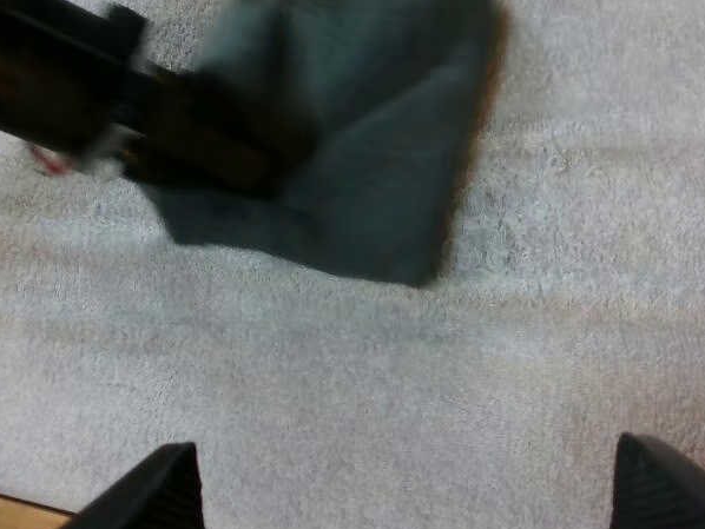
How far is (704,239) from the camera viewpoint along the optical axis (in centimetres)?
30.7

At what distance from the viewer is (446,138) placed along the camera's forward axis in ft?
1.152

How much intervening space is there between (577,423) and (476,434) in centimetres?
4.7

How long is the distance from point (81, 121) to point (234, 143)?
0.235ft

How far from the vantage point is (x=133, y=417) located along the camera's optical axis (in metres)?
0.438

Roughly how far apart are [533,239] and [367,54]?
0.128 meters

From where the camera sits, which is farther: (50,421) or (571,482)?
(50,421)

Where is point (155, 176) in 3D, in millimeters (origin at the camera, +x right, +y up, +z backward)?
(-94, 42, -345)

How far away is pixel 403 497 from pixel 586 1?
0.837 feet

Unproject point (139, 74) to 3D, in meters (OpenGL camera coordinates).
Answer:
(-0.086, 0.077, -0.296)

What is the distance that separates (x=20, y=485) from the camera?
0.474 meters

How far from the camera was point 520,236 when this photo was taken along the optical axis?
344 mm

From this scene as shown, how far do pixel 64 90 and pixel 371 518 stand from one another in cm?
24.1

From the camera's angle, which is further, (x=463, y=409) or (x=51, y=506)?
(x=51, y=506)

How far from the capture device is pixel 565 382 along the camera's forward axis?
0.324 m

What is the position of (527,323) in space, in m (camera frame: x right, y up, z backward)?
(0.082, -0.028, -0.336)

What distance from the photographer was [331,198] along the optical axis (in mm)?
377

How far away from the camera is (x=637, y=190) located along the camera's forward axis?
1.057 feet

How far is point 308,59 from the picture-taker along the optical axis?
385 mm

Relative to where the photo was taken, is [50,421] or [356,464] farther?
[50,421]

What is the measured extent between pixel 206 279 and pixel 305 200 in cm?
8.7
